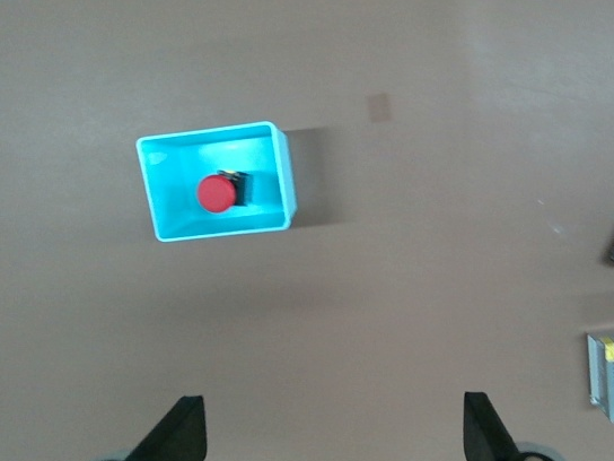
Question: Would the blue bin seen at (x=176, y=161) be on the right or left hand side of a person facing the camera head-on?
Answer: Right.

Question: To separate the red button seen at (x=217, y=191) from the gripper, is it good advice to move the red button seen at (x=217, y=191) toward the camera image's left?
Answer: Yes.

